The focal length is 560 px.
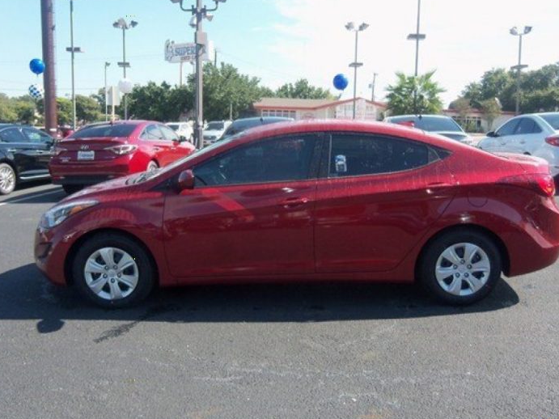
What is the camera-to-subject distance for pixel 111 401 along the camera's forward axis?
3.32m

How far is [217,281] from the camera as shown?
4.70m

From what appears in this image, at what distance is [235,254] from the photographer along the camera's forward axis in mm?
4618

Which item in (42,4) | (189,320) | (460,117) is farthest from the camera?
(460,117)

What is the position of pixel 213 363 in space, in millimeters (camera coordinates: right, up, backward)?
(-443, -1044, -3783)

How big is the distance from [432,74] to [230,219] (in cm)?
3145

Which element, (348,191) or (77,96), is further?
(77,96)

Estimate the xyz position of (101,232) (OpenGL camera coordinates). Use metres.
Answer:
(-1.50, -0.19, -4.74)

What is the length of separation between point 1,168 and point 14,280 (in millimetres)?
7124

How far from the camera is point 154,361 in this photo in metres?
3.83

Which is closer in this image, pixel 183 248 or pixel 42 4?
pixel 183 248

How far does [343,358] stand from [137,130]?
8268 mm

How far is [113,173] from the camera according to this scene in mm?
10347

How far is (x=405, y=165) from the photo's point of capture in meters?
4.68

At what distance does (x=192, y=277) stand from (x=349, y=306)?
4.45ft

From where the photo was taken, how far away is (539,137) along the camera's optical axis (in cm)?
1048

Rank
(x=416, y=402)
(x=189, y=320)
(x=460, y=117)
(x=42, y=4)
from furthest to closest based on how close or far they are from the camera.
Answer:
(x=460, y=117), (x=42, y=4), (x=189, y=320), (x=416, y=402)

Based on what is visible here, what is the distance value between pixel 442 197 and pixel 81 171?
777cm

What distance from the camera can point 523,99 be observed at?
53745 mm

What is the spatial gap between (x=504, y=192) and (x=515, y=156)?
685 millimetres

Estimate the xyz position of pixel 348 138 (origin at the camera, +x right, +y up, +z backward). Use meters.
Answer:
(0.58, 0.60, -4.74)

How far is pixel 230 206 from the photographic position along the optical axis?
459 cm
